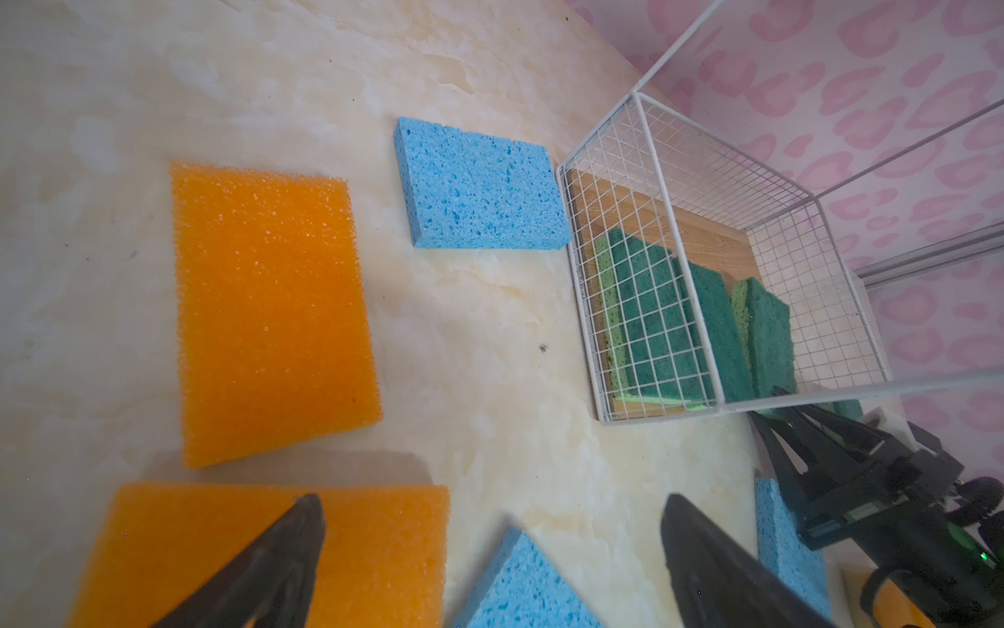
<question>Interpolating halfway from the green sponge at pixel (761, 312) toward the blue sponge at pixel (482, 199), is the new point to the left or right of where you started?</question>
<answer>left</answer>
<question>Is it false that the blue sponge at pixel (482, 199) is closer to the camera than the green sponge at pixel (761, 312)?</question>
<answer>no</answer>
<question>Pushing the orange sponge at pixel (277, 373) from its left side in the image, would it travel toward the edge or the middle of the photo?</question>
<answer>the middle</answer>
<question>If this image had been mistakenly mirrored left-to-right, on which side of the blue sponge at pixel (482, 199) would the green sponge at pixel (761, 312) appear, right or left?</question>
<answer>left</answer>
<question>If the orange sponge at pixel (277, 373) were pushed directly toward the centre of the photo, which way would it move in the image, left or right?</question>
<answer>right</answer>
